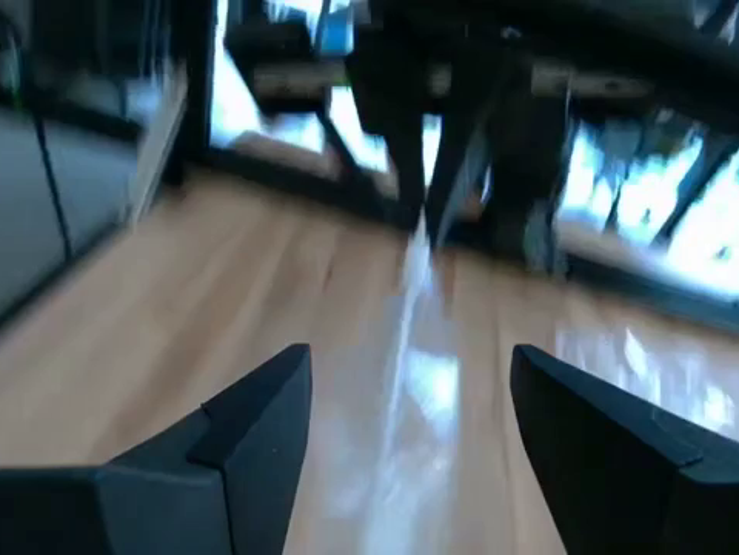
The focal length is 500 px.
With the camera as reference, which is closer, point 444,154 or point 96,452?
point 444,154

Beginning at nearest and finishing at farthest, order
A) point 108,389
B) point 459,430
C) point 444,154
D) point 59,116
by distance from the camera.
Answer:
point 444,154 → point 108,389 → point 459,430 → point 59,116

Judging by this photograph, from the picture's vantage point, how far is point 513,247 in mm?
566

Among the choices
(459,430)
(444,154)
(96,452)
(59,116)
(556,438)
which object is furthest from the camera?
(59,116)

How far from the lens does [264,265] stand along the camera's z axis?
0.464 meters

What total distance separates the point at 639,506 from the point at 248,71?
20.7 cm

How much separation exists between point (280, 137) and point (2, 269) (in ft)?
1.225

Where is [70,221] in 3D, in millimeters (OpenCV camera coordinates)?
(-269, -50, 443)

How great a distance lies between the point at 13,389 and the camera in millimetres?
303

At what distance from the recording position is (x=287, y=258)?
1.579ft

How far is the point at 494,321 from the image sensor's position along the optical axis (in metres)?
0.485

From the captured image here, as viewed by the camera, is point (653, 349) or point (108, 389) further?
point (653, 349)

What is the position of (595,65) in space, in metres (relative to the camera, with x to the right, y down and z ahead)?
(0.085, -0.080, 0.187)

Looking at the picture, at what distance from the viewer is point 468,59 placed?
0.187 m

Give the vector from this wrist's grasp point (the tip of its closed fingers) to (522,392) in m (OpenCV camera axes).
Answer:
(0.020, 0.004, -0.011)

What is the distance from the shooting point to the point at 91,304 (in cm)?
37.3

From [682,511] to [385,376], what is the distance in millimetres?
341

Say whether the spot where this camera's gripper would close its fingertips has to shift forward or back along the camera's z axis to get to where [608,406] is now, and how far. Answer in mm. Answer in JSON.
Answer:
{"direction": "back", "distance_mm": 34}

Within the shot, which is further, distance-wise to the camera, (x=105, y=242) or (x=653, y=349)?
(x=653, y=349)

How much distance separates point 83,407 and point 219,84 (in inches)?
14.06

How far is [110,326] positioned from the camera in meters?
0.362

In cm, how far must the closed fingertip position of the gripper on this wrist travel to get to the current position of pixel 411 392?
28.6

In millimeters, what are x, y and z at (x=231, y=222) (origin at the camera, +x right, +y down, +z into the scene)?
(-140, -55, 504)

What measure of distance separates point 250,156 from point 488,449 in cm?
42.4

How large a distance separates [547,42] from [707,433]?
0.538 ft

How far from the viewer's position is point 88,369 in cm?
32.8

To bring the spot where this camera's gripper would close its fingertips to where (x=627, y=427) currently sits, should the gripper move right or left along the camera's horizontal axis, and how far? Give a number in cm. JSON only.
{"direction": "right", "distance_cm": 2.5}
